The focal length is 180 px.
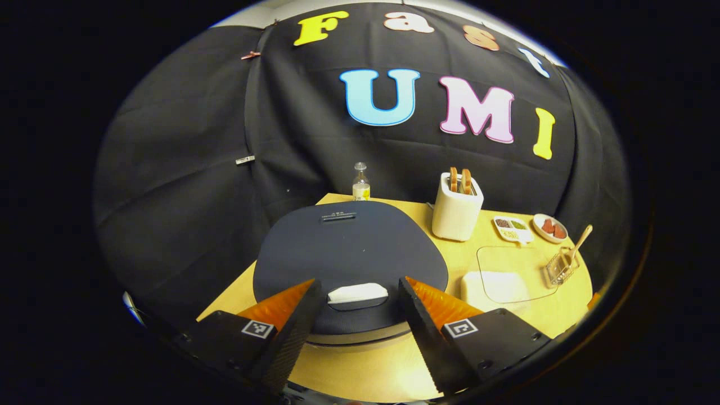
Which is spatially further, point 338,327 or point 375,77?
point 375,77

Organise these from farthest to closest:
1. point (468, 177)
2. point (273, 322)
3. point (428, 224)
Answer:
point (428, 224)
point (468, 177)
point (273, 322)

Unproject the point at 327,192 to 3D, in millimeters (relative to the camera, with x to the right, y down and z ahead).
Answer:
(-157, -77, 867)

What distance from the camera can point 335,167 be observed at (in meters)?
0.79

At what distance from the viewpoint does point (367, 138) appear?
28.18 inches

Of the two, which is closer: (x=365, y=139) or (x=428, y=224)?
(x=428, y=224)

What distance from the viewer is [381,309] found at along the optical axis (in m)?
0.14

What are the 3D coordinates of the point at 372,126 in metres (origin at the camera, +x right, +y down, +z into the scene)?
(0.054, -0.379, 0.685)

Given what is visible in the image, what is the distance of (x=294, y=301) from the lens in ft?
0.36

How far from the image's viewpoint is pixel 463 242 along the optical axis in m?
0.47

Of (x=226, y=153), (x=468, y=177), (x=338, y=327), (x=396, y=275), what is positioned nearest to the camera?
(x=338, y=327)

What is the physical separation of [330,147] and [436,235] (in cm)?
59.4

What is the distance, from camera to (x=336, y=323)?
12.4 centimetres

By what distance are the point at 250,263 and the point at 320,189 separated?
61.6cm

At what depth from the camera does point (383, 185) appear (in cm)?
79.3

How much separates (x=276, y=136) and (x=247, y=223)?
1.720 feet

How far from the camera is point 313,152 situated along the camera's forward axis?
776 mm

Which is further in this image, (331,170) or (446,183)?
(331,170)

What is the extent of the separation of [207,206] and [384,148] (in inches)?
32.44

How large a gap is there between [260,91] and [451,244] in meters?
1.15

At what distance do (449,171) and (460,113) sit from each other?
0.29m

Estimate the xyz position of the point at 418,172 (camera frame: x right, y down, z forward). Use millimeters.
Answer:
(249, -160, 727)

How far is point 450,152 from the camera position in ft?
2.13
